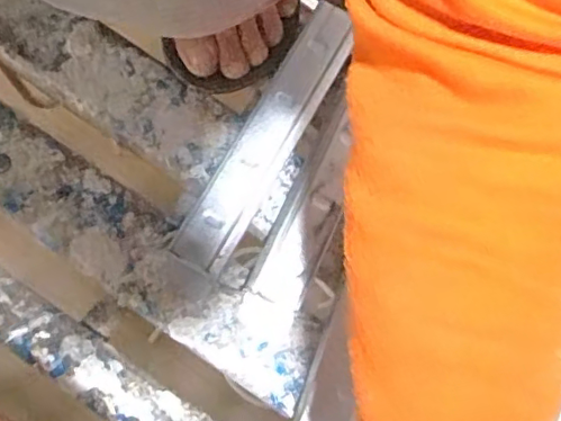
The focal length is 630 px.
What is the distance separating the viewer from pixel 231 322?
17.15 inches

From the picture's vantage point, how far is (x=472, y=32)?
20.0 cm

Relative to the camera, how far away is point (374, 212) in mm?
221

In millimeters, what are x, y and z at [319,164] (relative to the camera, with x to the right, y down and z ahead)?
(28, -32, 446)

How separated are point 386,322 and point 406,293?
0.041 feet

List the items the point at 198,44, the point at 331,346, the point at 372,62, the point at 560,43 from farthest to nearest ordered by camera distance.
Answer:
the point at 198,44 > the point at 331,346 > the point at 372,62 > the point at 560,43

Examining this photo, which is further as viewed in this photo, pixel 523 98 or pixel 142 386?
pixel 142 386

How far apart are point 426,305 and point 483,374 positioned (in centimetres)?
2.6

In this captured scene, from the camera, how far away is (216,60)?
0.460m

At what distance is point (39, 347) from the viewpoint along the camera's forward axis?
418mm

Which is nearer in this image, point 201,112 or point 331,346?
point 331,346

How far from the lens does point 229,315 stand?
0.436 m

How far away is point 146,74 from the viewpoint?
1.557 ft

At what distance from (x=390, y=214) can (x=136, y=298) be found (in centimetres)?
26.7

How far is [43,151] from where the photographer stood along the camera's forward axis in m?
0.454

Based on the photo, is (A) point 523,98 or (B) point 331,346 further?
(B) point 331,346

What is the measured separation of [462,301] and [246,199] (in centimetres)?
25.7

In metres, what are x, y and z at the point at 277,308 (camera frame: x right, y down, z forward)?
(-0.002, 0.069, 0.441)

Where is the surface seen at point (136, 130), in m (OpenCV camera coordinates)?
(-0.105, -0.059, 0.462)

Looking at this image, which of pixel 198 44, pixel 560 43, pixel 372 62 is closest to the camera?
pixel 560 43

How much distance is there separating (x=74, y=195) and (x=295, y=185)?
0.514ft

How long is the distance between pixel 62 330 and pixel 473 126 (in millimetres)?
324

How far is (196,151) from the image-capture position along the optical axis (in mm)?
463
